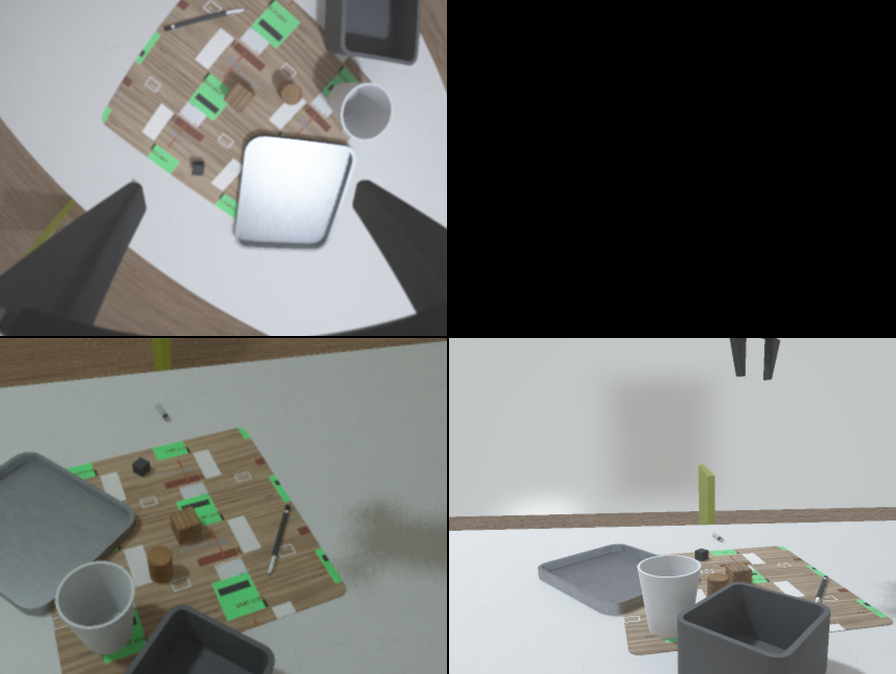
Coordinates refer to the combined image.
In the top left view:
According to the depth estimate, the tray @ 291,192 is 0.476 meters from the camera.
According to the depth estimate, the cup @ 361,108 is 0.384 meters from the camera.
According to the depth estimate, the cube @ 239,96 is 0.374 meters from the camera.
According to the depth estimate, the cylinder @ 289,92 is 0.359 meters from the camera.
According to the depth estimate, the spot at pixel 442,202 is 0.481 meters from the camera.
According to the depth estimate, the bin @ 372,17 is 0.327 meters from the camera.
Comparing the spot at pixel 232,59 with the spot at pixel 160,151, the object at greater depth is the spot at pixel 160,151.
